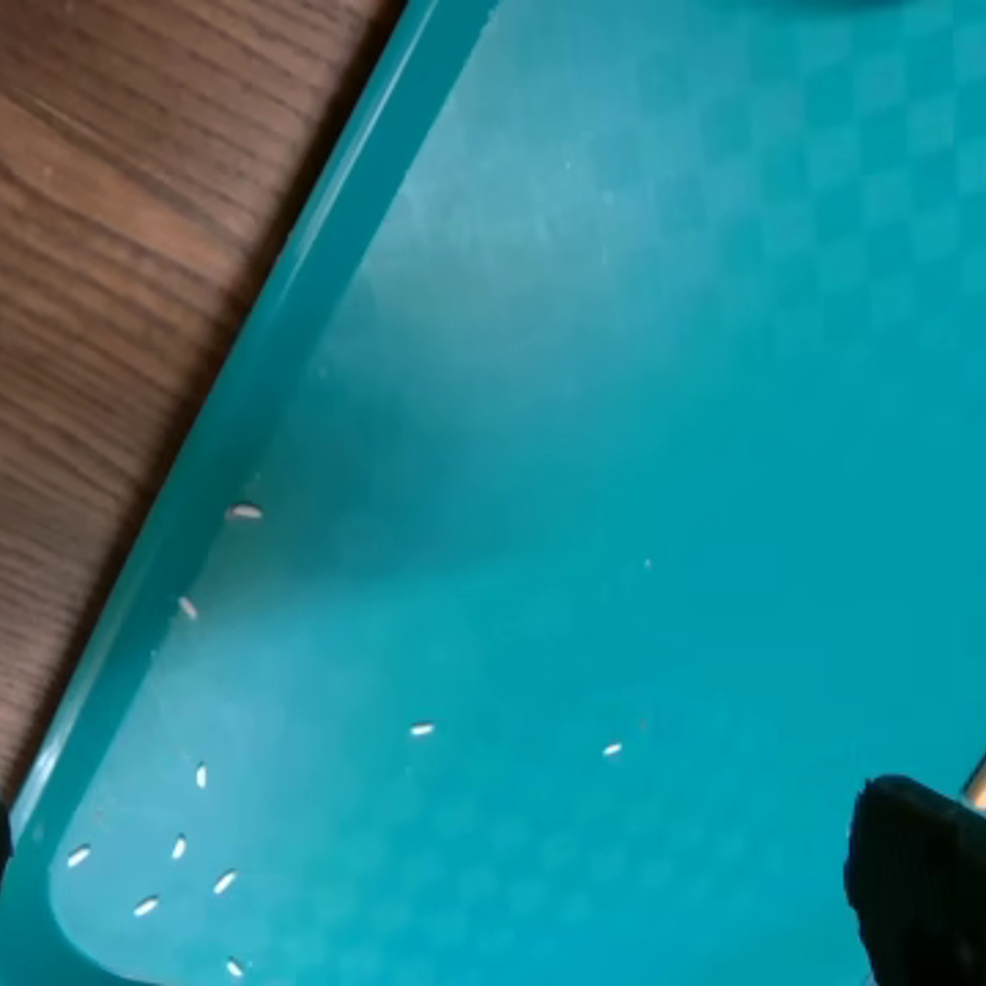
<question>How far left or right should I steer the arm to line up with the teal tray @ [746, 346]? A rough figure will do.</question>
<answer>3 in to the right.</answer>
